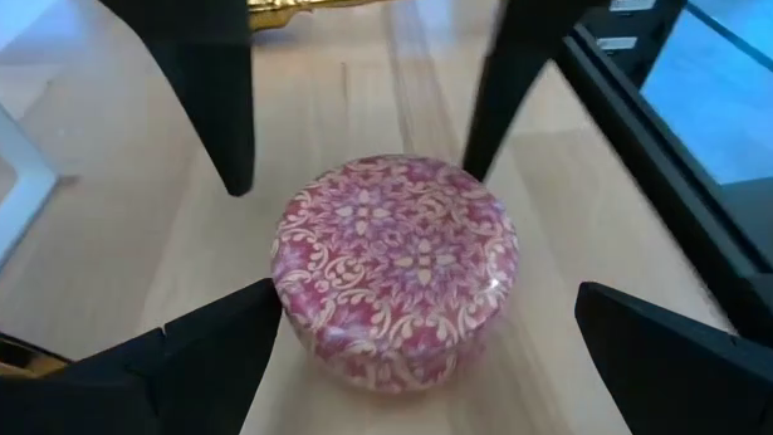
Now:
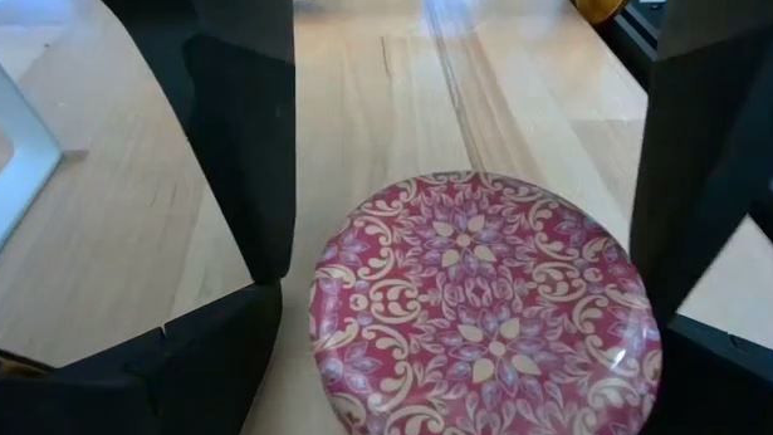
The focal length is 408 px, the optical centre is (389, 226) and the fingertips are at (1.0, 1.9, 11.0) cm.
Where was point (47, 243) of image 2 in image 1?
[43, 256]
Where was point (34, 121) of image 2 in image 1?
[33, 151]
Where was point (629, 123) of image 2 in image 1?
[555, 134]
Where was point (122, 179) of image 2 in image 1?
[108, 198]
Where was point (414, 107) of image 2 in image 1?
[365, 123]
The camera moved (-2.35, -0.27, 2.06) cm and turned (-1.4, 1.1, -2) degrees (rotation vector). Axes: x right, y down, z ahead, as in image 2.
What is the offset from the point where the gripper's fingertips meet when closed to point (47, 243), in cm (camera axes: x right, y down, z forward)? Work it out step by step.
Match in image 1: (43, 256)
Lens distortion: small
Without the rotation = (43, 256) rotated by (1.4, -1.1, 2) degrees = (29, 234)
Shift in x = 29 - 47 = -18 px
Pixels from centre = 29 - 389 = -360 px
Depth = (focal length * move right - pixels from centre * move ahead) / shift = (408 * (-2.35) - (-360) * 2.06) / (-18) = (-958.8 - (-741.6)) / (-18) = -217.2 / (-18) = 12.1 cm
Right of the camera ~ -10.3 cm
Down from the camera ~ 0.5 cm
Offset = (right, down, depth) - fingertips = (-10.3, 0.5, 12.1) - (1.0, 1.9, 11.0) = (-11.3, -1.4, 1.1) cm
Between the fingers? no
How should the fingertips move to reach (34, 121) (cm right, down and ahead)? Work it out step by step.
Match in image 1: (33, 151)
Lens distortion: small
Without the rotation = (33, 151) rotated by (1.4, -1.1, 2) degrees = (20, 126)
Shift in x = 20 - 34 = -14 px
Pixels from centre = 20 - 389 = -369 px
Depth = (focal length * move right - pixels from centre * move ahead) / shift = (408 * (-2.35) - (-369) * 2.06) / (-14) = (-958.8 - (-760.14)) / (-14) = -198.66 / (-14) = 14.2 cm
Right of the camera ~ -12.5 cm
Down from the camera ~ -3.7 cm
Offset = (right, down, depth) - fingertips = (-12.5, -3.7, 14.2) - (1.0, 1.9, 11.0) = (-13.5, -5.6, 3.2) cm
Between the fingers? no
